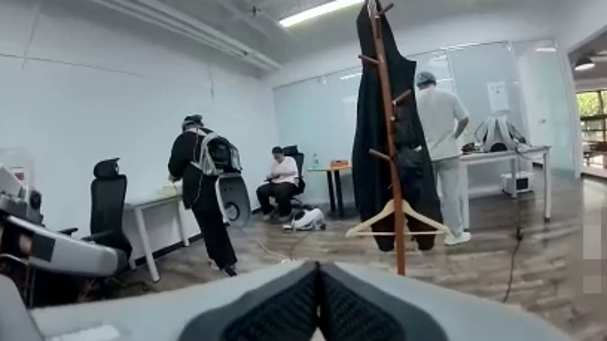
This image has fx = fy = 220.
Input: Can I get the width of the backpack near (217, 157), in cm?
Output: Looks like 40.9 centimeters.
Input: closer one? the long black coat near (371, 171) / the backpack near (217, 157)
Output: That would be the long black coat.
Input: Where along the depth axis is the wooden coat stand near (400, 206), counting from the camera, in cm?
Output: The depth is 86.4 centimeters.
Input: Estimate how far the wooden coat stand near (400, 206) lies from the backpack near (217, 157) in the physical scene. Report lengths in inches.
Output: My estimate is 60.7 inches.
